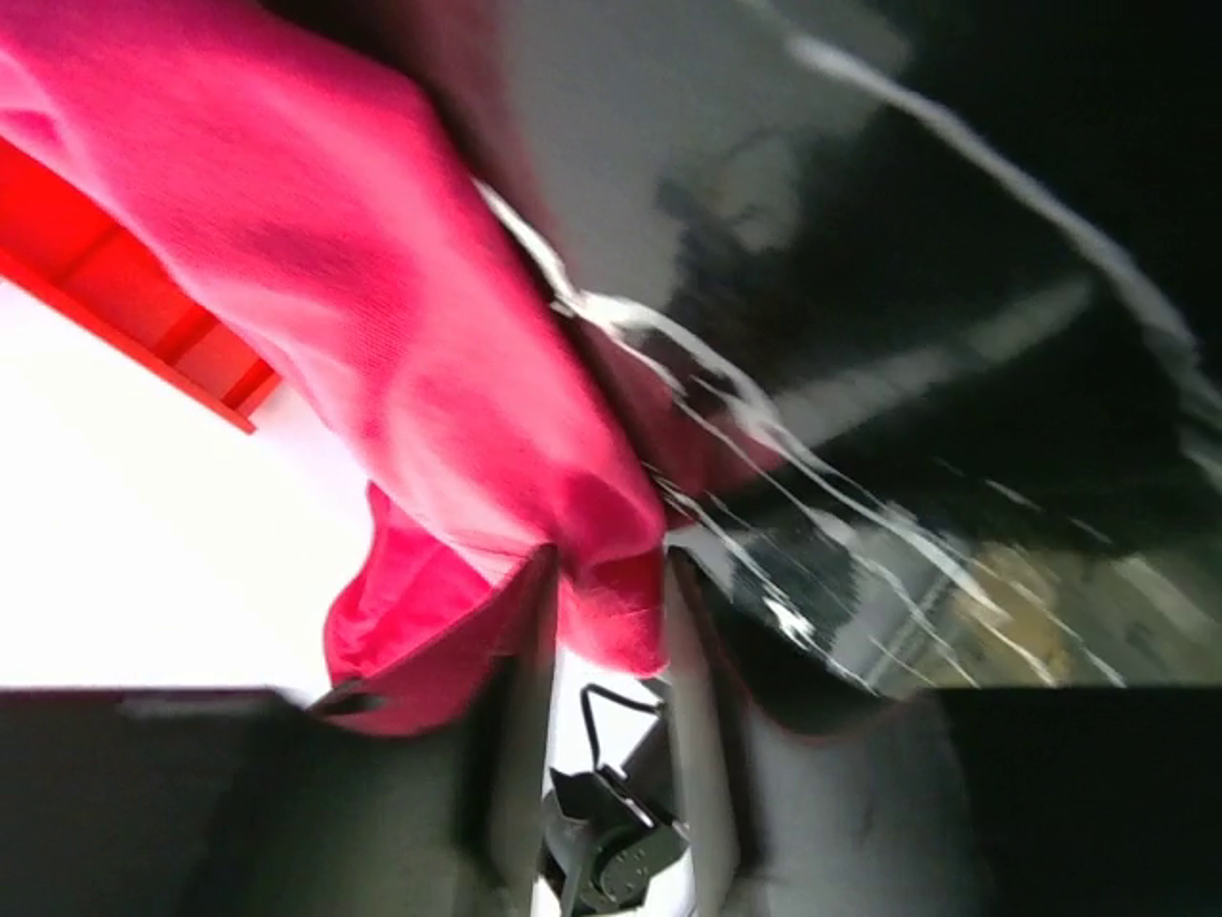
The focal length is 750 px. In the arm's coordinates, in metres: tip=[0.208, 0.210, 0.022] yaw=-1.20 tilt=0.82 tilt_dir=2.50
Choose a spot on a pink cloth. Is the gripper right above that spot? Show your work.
Pink cloth: pixel (291, 176)
Where the gripper would land: (609, 564)
Offset right in the image ≈ -0.049 m
Offset up in the image ≈ 0.075 m
Image right, in the arm's axes = (cos(yaw), sin(yaw)) = (cos(-1.20), sin(-1.20)) = (0.362, -0.932)
Image up, in the arm's axes = (-sin(yaw), cos(yaw)) = (0.932, 0.362)
Move = offset right × image right + offset up × image up = -0.049 × (0.362, -0.932) + 0.075 × (0.932, 0.362) = (0.052, 0.073) m
Target = tip + move = (0.208, 0.210) + (0.052, 0.073) = (0.260, 0.283) m
Distance to move = √(0.052² + 0.073²) = 0.090 m
Lined up (within 0.02 m)? 0.090 ≥ 0.02, so no
